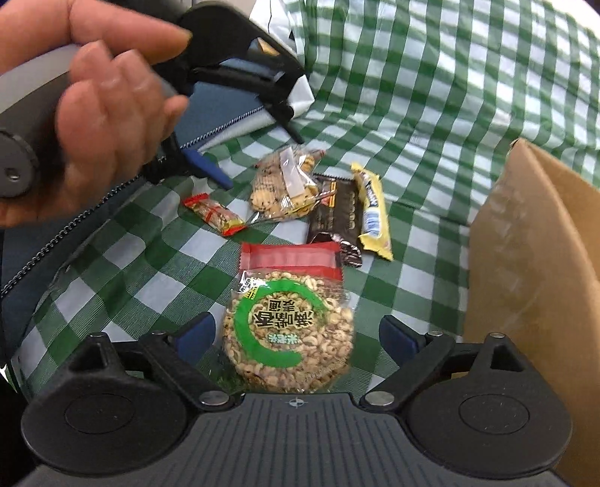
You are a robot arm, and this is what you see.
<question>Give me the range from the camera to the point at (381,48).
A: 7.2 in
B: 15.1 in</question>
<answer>B: 15.1 in</answer>
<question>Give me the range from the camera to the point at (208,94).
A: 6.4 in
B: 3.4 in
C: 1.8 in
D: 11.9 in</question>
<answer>D: 11.9 in</answer>
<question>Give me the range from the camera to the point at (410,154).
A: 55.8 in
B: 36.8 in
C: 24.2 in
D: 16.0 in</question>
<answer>D: 16.0 in</answer>
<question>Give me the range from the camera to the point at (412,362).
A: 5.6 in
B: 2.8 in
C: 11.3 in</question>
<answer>B: 2.8 in</answer>
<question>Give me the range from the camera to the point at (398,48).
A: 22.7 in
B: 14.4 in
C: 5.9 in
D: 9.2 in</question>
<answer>B: 14.4 in</answer>
